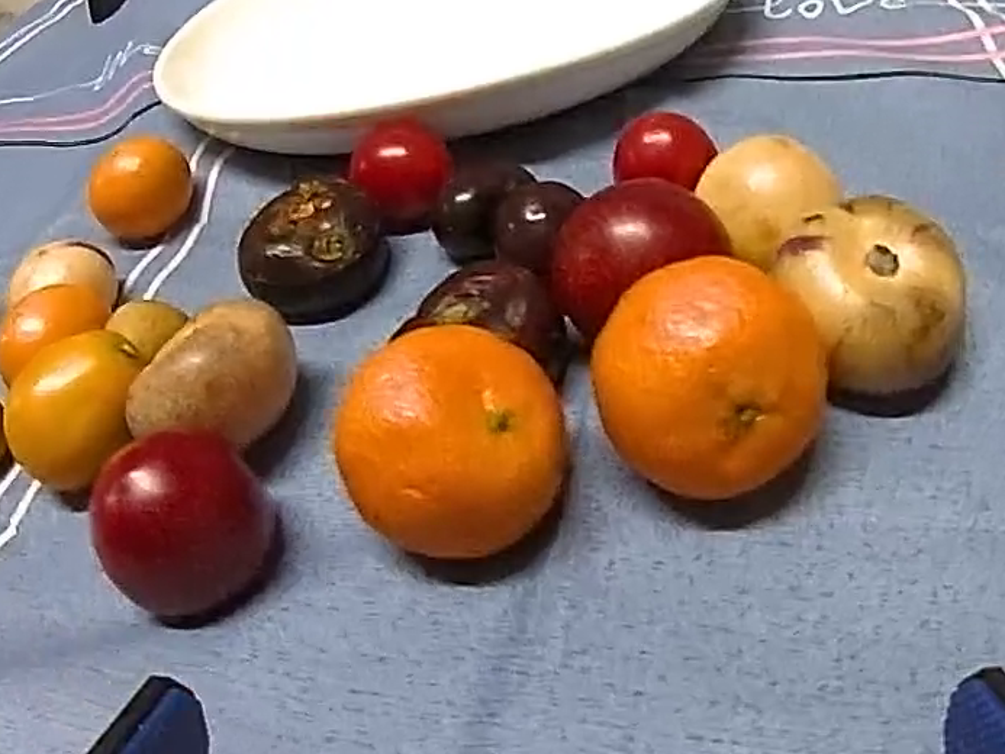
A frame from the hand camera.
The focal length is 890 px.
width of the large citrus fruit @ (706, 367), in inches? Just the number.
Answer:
1.7
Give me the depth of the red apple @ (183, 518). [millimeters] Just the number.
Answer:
158
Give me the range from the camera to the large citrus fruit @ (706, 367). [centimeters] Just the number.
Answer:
15.4
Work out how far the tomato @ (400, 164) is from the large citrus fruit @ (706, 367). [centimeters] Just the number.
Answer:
14.1
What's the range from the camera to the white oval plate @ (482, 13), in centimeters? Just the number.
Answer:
37.2
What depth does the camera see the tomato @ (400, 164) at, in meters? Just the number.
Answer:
0.252
